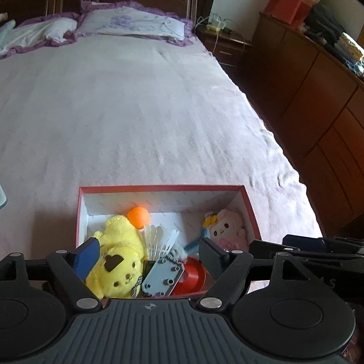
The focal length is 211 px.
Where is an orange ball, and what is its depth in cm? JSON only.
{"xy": [138, 217], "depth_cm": 35.8}
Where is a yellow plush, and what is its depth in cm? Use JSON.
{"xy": [117, 251], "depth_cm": 27.4}
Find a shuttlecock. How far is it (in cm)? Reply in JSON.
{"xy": [156, 237], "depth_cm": 32.3}
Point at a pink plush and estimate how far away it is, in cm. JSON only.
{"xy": [226, 228], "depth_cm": 34.5}
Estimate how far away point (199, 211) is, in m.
0.41
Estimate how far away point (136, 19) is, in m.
1.02
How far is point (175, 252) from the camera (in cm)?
31.2
